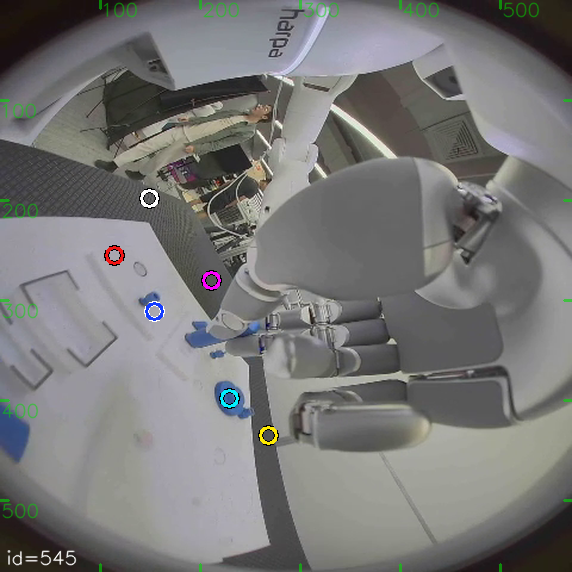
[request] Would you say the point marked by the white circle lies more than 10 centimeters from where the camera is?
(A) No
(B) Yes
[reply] B
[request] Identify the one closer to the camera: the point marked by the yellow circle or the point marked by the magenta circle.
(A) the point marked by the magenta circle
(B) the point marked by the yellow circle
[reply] B
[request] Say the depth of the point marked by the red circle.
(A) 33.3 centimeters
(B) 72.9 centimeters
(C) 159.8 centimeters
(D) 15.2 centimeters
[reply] D
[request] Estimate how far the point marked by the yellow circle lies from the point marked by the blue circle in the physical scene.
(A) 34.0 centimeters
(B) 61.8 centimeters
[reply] A
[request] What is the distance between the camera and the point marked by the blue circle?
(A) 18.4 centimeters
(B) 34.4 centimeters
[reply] A
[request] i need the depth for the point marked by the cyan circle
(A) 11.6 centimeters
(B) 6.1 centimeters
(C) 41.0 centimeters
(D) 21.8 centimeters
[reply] D
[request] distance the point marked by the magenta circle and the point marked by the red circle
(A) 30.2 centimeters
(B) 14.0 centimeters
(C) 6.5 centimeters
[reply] A
